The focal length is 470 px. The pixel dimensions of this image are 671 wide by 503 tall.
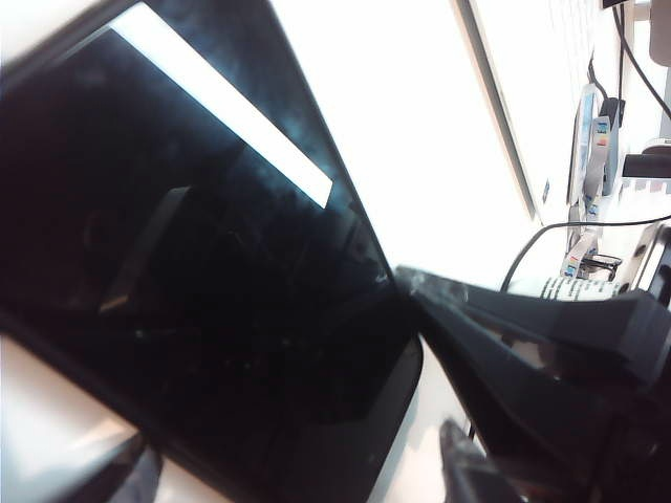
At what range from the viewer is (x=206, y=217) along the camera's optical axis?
10.3 centimetres

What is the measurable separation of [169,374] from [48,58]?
0.206 feet

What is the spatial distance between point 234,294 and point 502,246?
9.24 inches

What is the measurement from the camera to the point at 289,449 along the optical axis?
14.0 cm

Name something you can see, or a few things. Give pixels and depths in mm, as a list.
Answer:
- phone (211, 294): 107 mm

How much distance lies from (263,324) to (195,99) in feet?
0.186

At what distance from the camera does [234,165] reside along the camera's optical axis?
10.7 centimetres

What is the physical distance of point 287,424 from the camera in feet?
0.449

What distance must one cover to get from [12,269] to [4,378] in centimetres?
1.8

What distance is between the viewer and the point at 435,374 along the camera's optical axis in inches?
9.57

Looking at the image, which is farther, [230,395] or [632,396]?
[632,396]

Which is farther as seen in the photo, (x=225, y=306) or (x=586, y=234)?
(x=586, y=234)

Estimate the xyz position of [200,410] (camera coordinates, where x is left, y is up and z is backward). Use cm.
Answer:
(3.3, -3.6, -11.0)

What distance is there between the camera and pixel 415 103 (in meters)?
0.179

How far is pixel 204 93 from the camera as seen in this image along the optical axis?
0.098 meters

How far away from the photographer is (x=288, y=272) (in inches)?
5.04

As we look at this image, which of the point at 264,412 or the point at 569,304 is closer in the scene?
the point at 264,412

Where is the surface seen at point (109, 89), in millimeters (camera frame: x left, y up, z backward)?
(40, 28, -82)
